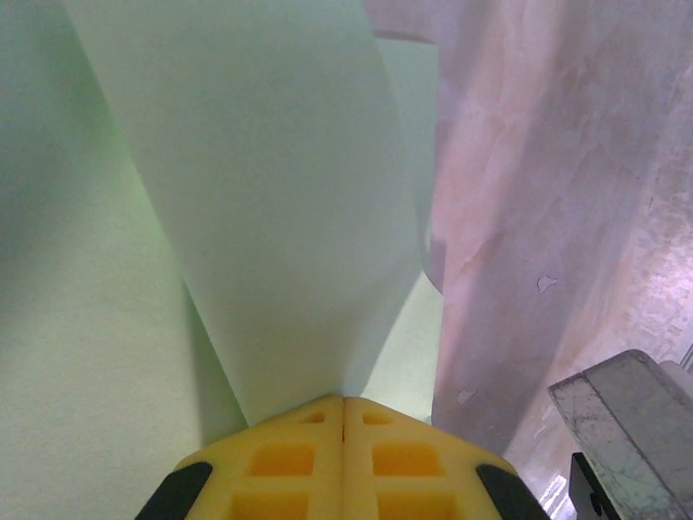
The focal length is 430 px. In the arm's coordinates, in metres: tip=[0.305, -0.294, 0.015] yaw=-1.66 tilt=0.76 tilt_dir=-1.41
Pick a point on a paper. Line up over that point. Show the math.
Paper: pixel (270, 195)
Going straight down, the gripper lands at: (342, 418)
Gap right in the image ≈ -0.017 m
Gap up in the image ≈ 0.051 m
Image right, in the arm's axes = (cos(yaw), sin(yaw)) = (cos(-1.66), sin(-1.66)) = (-0.089, -0.996)
Image up, in the arm's axes = (-sin(yaw), cos(yaw)) = (0.996, -0.089)
Move = gap right × image right + gap up × image up = -0.017 × (-0.089, -0.996) + 0.051 × (0.996, -0.089) = (0.052, 0.012) m
Goal = tip + move = (0.305, -0.294) + (0.052, 0.012) = (0.357, -0.282) m
Length of the move = √(0.052² + 0.012²) = 0.053 m
Lined up to begin with (within 0.02 m)? 0.053 ≥ 0.02, so no
